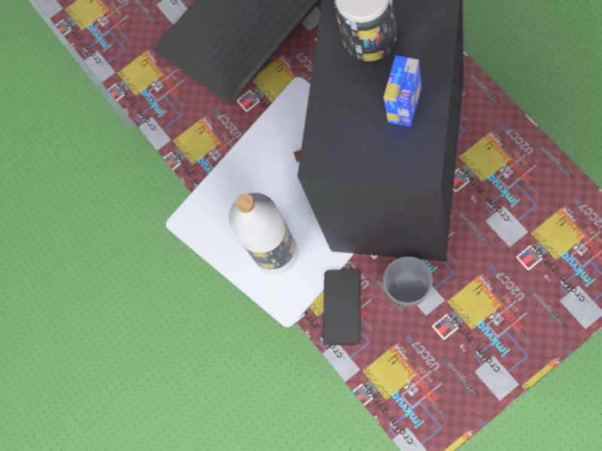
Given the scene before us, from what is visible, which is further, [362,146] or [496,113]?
[496,113]

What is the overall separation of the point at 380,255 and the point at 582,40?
1.259m

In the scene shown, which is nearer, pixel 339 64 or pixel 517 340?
pixel 339 64

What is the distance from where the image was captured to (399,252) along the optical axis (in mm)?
2009

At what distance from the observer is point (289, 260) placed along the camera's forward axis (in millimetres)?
2026

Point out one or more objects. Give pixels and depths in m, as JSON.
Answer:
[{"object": "box", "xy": [402, 90], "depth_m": 1.590}, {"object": "laptop", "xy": [230, 40], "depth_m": 2.223}]

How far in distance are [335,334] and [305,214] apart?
0.250 m

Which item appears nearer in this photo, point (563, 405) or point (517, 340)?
point (517, 340)

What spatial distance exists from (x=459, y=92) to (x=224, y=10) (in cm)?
52.7

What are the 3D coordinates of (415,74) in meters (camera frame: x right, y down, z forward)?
(0.172, -0.226, 1.606)

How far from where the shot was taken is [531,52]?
2.986 meters

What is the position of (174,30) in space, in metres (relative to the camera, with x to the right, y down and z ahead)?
(-0.267, -0.411, 2.252)

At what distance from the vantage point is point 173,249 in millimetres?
2970

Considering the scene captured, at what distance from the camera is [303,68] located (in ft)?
7.195

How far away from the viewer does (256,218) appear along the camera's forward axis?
1816 mm

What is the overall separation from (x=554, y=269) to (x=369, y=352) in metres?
0.376

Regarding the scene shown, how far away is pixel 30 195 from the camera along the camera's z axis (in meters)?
3.086

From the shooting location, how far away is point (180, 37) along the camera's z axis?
88.35 inches
